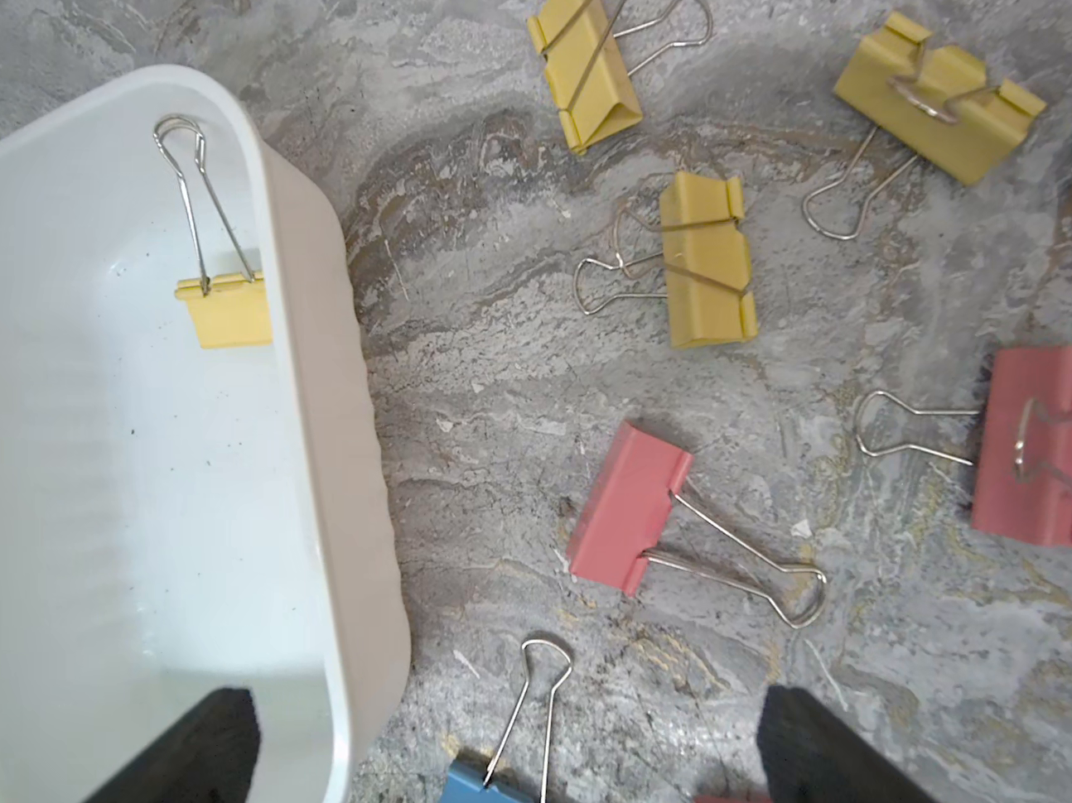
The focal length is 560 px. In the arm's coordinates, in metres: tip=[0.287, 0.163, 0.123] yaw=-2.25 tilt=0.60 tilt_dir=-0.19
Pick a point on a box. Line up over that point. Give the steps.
Box: pixel (119, 513)
Spot straight below the gripper: (603, 577)
Error right in the image ≈ -0.219 m
Error up in the image ≈ 0.010 m
Image right, in the arm's axes = (cos(yaw), sin(yaw)) = (cos(-2.25), sin(-2.25)) = (-0.628, -0.778)
Image up, in the arm's axes = (-sin(yaw), cos(yaw)) = (0.778, -0.628)
Move = error right × image right + error up × image up = -0.219 × (-0.628, -0.778) + 0.010 × (0.778, -0.628) = (0.145, 0.164) m
New position = tip + move = (0.287, 0.163) + (0.145, 0.164) = (0.432, 0.327) m
Distance to move = √(0.145² + 0.164²) = 0.219 m
Lined up before the move (within 0.02 m)? 0.219 ≥ 0.02, so no
